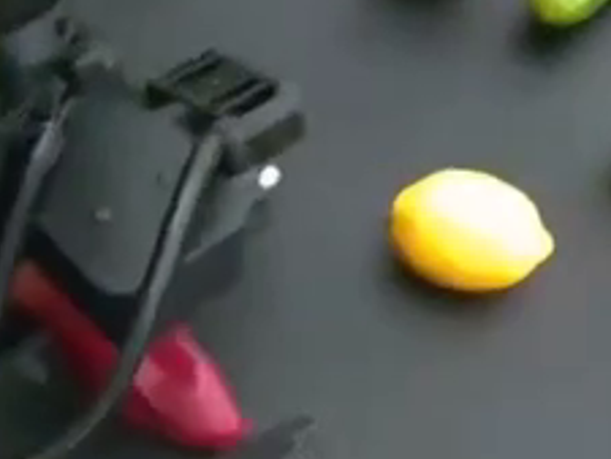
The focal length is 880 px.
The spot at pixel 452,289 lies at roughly 38.3 cm from the camera.
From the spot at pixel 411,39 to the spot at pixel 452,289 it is 16.4 cm.
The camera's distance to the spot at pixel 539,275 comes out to 40.9 cm.
